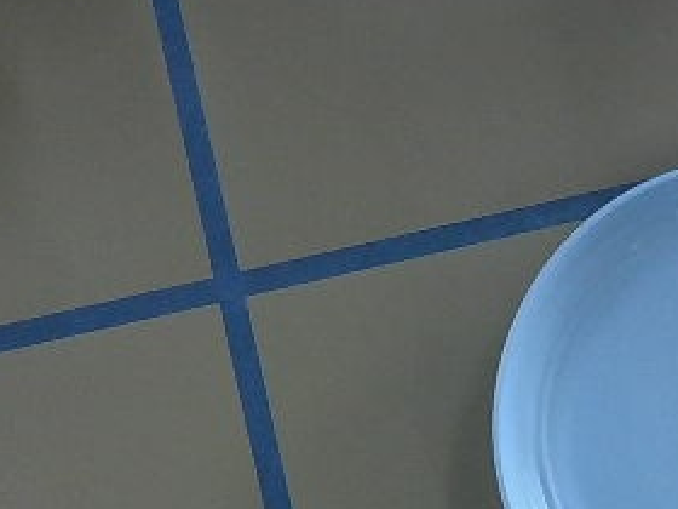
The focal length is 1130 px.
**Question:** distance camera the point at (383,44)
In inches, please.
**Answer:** 17.8in.

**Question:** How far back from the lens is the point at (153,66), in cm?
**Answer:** 45.8cm.

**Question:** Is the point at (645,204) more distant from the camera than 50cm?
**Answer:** No.

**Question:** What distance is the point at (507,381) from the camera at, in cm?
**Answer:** 40.8cm.

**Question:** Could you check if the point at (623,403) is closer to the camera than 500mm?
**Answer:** Yes.

